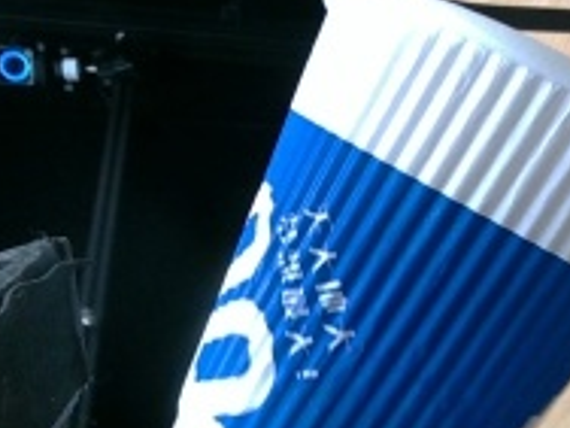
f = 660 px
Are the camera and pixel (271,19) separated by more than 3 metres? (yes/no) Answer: No
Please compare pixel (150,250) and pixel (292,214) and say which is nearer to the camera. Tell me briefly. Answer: Looking at pixel (150,250) and pixel (292,214), what sits nearer the lens is pixel (292,214).
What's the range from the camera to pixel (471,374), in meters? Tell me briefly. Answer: The range from the camera to pixel (471,374) is 0.08 metres.
